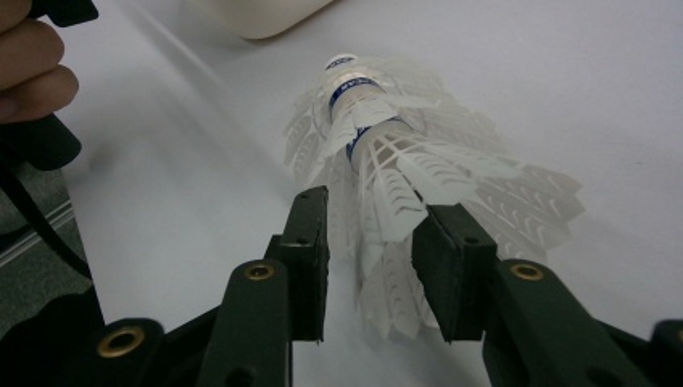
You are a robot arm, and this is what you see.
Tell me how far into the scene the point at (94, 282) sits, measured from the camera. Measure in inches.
about 6.1 inches
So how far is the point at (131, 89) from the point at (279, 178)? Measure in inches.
about 6.2 inches
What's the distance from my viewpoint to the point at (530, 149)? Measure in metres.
about 0.144 metres
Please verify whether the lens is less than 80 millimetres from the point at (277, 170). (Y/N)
N
